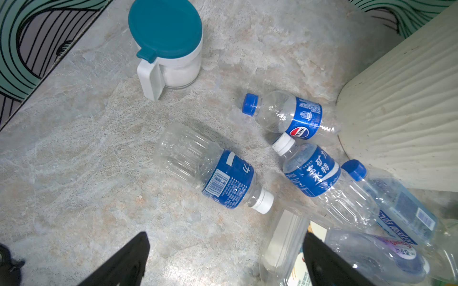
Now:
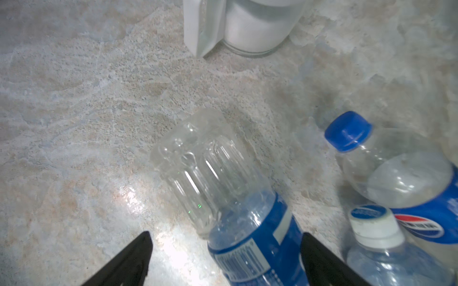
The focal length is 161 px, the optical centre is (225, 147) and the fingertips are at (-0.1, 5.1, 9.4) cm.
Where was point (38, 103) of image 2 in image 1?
[65, 169]
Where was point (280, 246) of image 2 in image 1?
[231, 166]
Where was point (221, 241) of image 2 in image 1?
[205, 180]
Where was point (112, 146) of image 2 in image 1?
[123, 173]
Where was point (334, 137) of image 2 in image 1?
[245, 110]
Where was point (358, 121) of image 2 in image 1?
[250, 97]
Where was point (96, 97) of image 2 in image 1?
[101, 149]
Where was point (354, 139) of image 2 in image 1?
[253, 106]
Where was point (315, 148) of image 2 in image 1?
[242, 120]
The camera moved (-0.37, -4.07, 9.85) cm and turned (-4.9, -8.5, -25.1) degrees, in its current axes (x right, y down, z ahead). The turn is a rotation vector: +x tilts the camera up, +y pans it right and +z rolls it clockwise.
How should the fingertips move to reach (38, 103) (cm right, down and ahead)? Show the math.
Match in image 1: (65, 169)
Lens distortion: small
With the camera's turn undone = (65, 169) rotated by (4.9, 8.5, 25.1) degrees = (113, 96)
Disparity in x = 113 − 38 = 75 px
Pixels from centre = 113 − 225 = -112 px
Depth = (focal length × move right − pixels from centre × move ahead) / disparity = (161 × (-0.37) − (-112) × 9.85) / 75 = (-59.57 − (-1103.2)) / 75 = 1043.63 / 75 = 13.9 cm
Right of the camera ≈ -16.2 cm
Down from the camera ≈ -3.6 cm
From the fingertips = (right, down, depth) − fingertips = (-16.2, -3.6, 13.9) − (-0.1, 5.1, 9.4) = (-16.1, -8.7, 4.5) cm
Between the fingers? no
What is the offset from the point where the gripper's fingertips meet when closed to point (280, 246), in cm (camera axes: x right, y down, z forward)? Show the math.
Match in image 1: (231, 166)
Lens distortion: small
With the camera's turn undone = (231, 166) rotated by (4.9, 8.5, 25.1) degrees = (249, 159)
Disparity in y = 159 − 246 = -87 px
Pixels from centre = 159 − 147 = 12 px
Depth = (focal length × move down − pixels from centre × move ahead) / disparity = (161 × (-4.07) − 12 × 9.85) / (-87) = (-655.27 − 118.2) / (-87) = -773.47 / (-87) = 8.9 cm
Right of the camera ≈ 3.1 cm
Down from the camera ≈ 5.1 cm
From the fingertips = (right, down, depth) − fingertips = (3.1, 5.1, 8.9) − (-0.1, 5.1, 9.4) = (3.2, 0.0, -0.5) cm
Between the fingers? maybe
